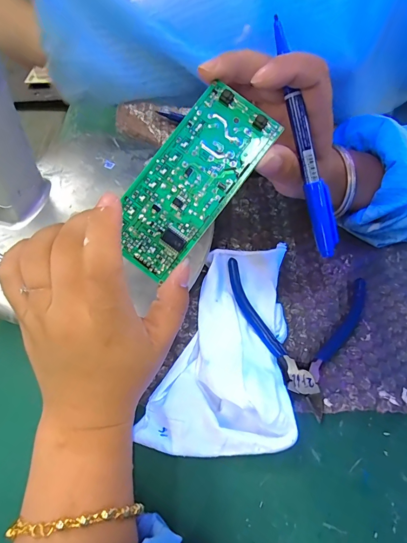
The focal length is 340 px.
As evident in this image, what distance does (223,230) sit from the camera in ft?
1.001

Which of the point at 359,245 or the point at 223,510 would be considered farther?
the point at 359,245

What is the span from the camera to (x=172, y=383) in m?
0.228

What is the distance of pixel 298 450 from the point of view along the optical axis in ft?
0.705

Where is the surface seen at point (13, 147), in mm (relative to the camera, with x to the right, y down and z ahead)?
(-117, -77, 210)

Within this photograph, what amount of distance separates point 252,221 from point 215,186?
0.139 meters

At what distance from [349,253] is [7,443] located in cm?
29.5

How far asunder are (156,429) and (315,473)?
0.332 ft

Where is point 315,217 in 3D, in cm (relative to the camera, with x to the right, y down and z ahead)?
(6.9, -3.4, 21.0)

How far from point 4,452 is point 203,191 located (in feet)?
0.658

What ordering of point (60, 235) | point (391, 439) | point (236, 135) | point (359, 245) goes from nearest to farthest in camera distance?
1. point (60, 235)
2. point (236, 135)
3. point (391, 439)
4. point (359, 245)

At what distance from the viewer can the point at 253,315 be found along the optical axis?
0.253 m

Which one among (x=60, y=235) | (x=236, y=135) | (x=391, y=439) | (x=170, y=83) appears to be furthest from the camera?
(x=170, y=83)

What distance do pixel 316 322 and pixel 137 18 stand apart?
0.812ft

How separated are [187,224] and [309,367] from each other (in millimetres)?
134

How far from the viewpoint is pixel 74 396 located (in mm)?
177

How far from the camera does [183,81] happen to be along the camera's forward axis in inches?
9.95

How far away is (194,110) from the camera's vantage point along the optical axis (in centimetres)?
19.0

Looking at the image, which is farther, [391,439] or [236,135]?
[391,439]

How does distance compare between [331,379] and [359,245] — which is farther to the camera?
[359,245]

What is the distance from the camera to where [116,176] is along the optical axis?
0.275 metres

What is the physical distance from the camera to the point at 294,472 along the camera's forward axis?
208 mm

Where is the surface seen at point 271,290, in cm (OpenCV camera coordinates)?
(5.4, 1.5, 26.7)
